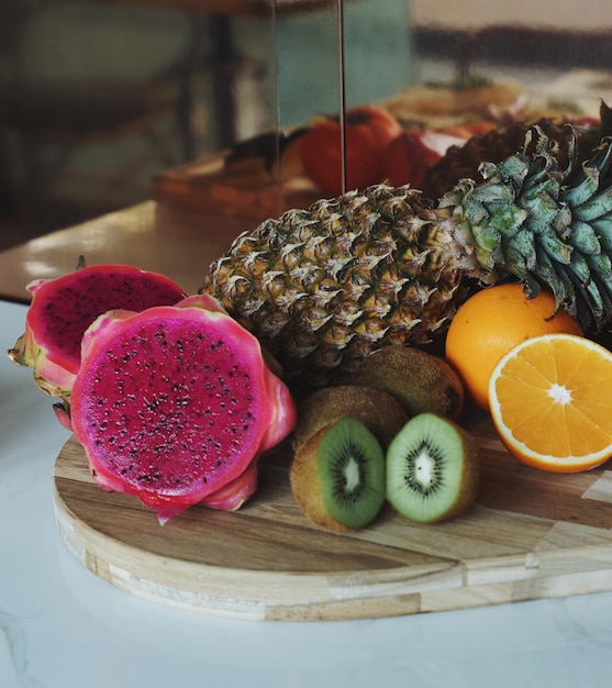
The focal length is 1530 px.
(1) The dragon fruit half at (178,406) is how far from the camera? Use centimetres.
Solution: Approximately 73.4 centimetres
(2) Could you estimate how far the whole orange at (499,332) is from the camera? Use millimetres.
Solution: Approximately 801 millimetres
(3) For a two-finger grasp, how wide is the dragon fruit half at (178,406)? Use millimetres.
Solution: Approximately 99 millimetres
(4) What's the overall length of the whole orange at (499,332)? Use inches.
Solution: Approximately 2.5 inches
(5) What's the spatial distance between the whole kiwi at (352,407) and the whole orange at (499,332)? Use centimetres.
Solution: Approximately 10.0 centimetres
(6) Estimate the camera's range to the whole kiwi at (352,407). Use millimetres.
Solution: Approximately 751 millimetres
